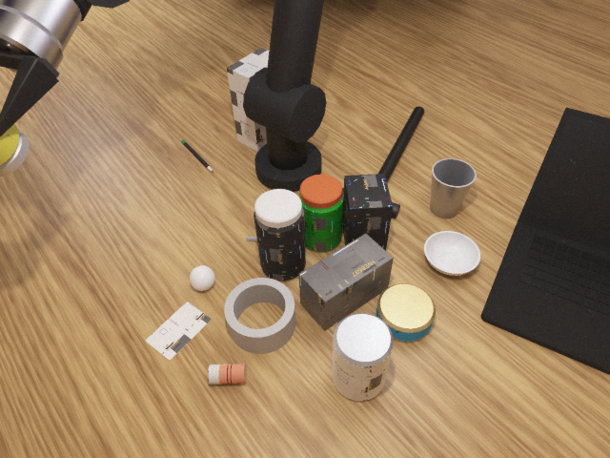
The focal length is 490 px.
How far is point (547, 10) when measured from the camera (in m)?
1.425

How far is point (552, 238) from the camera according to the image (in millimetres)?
829

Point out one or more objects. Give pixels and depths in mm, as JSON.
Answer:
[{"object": "bowl", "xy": [452, 253], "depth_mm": 822}, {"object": "can", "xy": [361, 356], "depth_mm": 585}, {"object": "cup", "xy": [446, 195], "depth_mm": 829}]

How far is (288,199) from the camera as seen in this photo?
2.356ft

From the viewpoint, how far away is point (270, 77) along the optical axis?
81.3 centimetres

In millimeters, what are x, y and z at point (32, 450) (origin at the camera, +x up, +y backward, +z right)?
(-285, -626, -350)

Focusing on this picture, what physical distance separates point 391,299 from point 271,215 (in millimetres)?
218

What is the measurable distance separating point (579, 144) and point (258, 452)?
0.664 metres

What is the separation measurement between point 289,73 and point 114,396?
551mm

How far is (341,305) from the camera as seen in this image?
0.714 meters

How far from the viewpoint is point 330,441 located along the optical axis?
626mm

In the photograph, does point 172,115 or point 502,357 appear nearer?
point 502,357

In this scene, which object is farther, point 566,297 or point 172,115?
point 172,115

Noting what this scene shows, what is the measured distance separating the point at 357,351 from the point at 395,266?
25.3 cm

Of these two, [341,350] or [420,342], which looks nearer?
[341,350]

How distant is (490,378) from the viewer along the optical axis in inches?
26.67

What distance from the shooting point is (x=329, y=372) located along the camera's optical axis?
2.259ft

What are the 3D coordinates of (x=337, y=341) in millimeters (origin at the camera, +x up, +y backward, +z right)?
(-138, -599, 40)
